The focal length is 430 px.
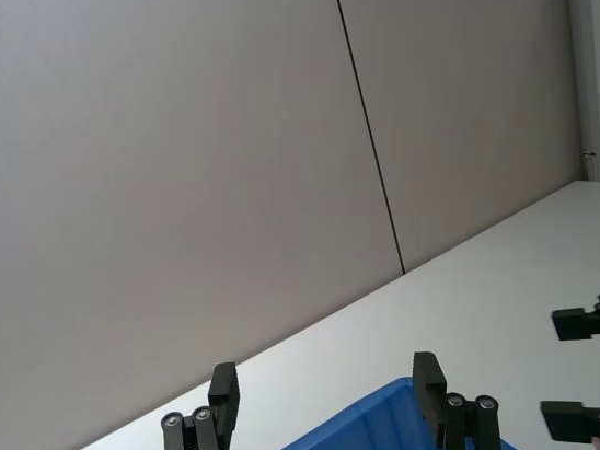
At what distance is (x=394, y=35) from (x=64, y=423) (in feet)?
2.09

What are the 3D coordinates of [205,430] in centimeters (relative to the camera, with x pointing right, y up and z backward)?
(-3.4, -7.3, -15.2)

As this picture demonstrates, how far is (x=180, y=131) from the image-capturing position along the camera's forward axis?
494 millimetres

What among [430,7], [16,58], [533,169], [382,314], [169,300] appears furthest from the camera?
[533,169]

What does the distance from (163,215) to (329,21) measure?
0.32m

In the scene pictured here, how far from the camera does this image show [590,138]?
2.527 feet

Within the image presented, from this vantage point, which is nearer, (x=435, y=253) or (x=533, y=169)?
(x=435, y=253)

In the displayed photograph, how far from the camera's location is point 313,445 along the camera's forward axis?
30.9 centimetres

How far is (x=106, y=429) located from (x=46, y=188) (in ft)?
0.93

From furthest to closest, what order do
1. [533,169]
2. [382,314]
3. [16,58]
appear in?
[533,169] → [382,314] → [16,58]

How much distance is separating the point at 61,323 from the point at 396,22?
1.862 ft

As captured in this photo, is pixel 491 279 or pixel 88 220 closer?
pixel 88 220

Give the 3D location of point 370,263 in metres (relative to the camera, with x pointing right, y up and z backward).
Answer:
(0.105, -0.057, -0.642)

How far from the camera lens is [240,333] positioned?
1.845 feet

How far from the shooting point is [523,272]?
573mm

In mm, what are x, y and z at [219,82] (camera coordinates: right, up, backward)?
(-94, 167, -506)

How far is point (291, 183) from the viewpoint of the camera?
566 millimetres

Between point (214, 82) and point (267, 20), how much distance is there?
10.3 centimetres

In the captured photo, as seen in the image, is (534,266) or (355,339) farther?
(534,266)

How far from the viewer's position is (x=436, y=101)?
0.65 m

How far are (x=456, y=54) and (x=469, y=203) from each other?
9.25 inches

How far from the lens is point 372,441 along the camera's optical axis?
332 mm

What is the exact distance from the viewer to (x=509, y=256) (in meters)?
0.62
